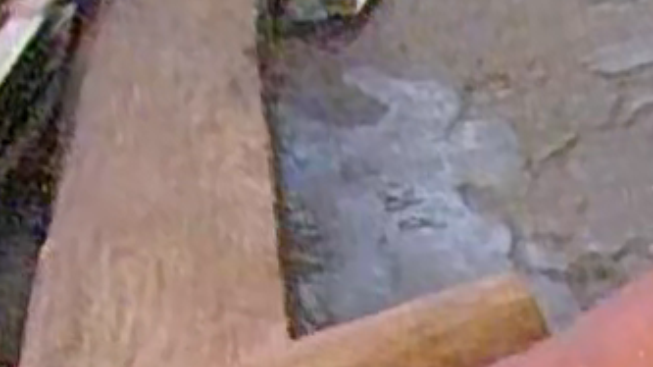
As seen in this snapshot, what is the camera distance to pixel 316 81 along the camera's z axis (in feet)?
2.717

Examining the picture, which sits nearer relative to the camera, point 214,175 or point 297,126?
point 214,175

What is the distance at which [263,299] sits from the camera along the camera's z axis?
0.582 m

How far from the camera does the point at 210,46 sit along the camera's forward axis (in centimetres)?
74.8

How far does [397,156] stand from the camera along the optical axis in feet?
2.519

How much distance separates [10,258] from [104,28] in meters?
0.176

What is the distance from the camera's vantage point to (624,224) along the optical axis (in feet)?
2.272

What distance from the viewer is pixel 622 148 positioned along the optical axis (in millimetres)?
761

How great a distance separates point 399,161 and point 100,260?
209mm

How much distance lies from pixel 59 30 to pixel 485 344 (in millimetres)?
355

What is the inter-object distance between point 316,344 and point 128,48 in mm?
280

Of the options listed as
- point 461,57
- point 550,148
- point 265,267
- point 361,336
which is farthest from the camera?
point 461,57

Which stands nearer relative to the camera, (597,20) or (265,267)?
(265,267)

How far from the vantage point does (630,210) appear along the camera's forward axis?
702 mm

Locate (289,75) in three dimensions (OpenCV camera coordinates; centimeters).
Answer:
(-2.2, -6.4, 82.2)

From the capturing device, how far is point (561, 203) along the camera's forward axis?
72.0 cm

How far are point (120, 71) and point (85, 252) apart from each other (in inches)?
4.92

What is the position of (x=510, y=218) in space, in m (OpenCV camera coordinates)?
(0.096, 0.018, 0.715)

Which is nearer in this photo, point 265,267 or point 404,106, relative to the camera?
point 265,267

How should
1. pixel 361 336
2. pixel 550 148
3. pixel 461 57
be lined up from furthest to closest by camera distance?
pixel 461 57
pixel 550 148
pixel 361 336

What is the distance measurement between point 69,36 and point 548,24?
1.006ft

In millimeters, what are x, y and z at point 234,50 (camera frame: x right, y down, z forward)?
(-51, -73, 762)

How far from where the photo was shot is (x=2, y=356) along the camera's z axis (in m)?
0.576
